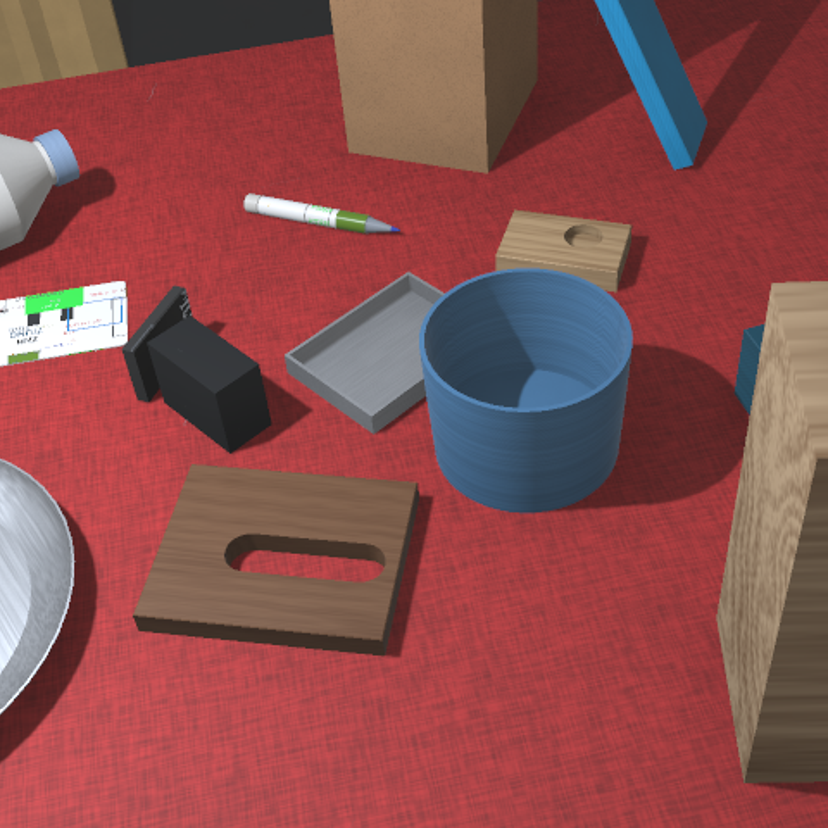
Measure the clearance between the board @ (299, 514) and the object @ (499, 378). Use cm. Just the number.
1.6
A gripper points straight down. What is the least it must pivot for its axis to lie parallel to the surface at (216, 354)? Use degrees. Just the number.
90
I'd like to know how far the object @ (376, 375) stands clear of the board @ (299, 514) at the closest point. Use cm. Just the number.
3.8
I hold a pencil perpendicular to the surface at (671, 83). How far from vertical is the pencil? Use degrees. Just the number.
63
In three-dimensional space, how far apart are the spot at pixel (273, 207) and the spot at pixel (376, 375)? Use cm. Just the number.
15.0
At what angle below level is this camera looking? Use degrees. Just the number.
45
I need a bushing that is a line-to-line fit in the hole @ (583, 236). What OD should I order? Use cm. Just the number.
2.1
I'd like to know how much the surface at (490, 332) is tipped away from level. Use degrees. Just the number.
87
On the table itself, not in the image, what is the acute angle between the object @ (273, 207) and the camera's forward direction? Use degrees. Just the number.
65
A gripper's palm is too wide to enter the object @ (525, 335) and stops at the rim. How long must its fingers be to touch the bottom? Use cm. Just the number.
6.0
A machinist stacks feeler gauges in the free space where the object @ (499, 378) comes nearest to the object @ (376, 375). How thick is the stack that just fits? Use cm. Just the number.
1.4
